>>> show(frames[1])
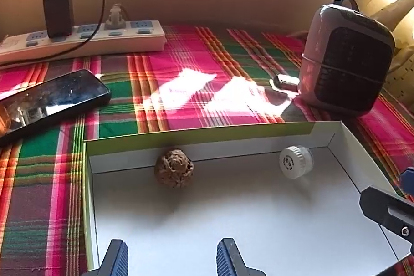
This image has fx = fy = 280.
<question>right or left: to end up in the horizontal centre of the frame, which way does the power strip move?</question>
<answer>right</answer>
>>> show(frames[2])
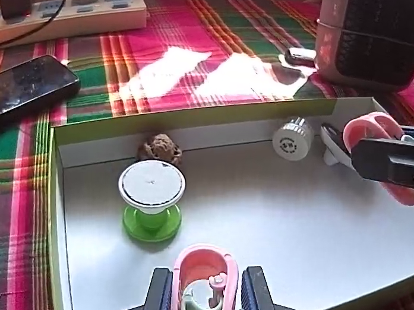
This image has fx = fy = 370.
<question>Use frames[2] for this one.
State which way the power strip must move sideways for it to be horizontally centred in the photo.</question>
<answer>right</answer>
